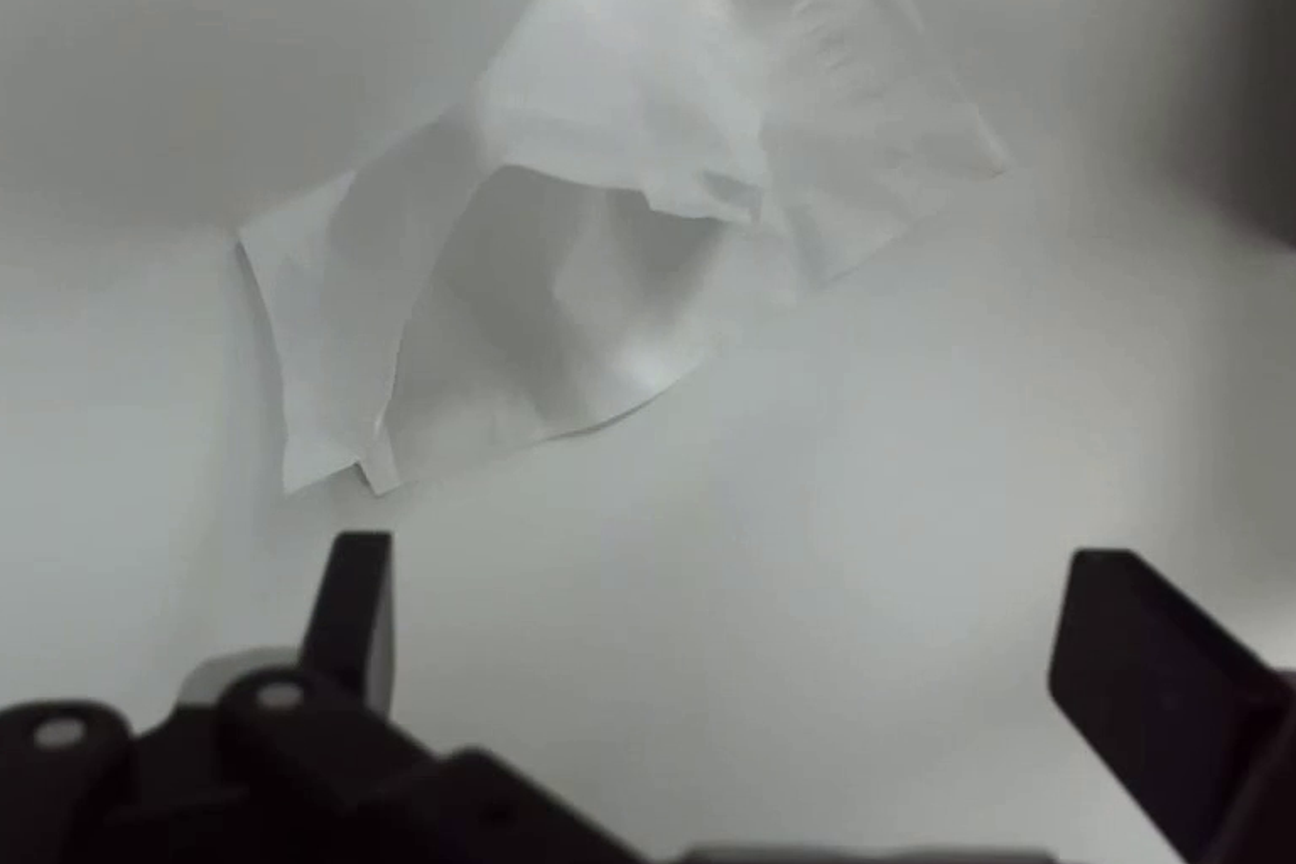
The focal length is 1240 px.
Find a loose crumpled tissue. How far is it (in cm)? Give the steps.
Position in the image: (628, 86)
Edge pixels: (484, 68), (684, 375)
Apparent span = sqrt((684 - 484)^2 + (375 - 68)^2) = 366 px
Real span: about 10.7 cm
Distance from the camera = focal length * real span / apparent span = 1240 * 10.7 / 366 = 36.3 cm
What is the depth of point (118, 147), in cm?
37.2
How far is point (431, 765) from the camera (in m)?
0.098
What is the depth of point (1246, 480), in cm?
36.0
